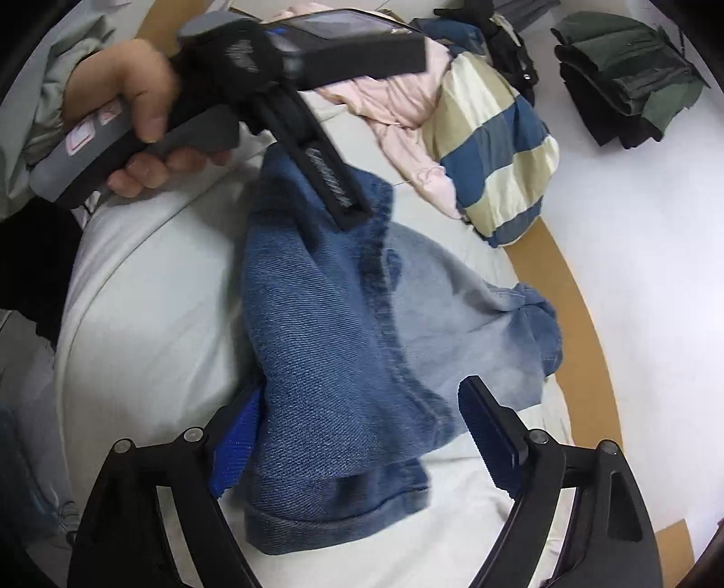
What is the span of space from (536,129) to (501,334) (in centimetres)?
62.6

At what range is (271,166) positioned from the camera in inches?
6.19

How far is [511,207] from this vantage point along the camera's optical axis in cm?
72.7

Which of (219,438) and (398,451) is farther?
(398,451)

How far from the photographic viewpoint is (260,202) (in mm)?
148

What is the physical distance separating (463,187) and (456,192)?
0.078 feet

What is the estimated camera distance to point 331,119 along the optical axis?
39.9cm

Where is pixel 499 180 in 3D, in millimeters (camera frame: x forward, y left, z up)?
(658, -379, 347)

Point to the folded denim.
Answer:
[317, 326]

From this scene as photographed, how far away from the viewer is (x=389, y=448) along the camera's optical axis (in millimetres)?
118

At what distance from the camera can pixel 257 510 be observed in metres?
0.08

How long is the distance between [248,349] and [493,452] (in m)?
0.12

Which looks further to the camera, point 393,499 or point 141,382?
point 393,499

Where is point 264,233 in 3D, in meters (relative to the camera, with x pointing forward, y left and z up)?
(0.137, 0.052, 0.038)

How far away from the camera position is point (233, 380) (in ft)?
0.40

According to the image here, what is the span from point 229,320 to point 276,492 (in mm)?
90

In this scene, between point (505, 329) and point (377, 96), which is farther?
point (377, 96)

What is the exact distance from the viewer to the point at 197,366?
0.367ft
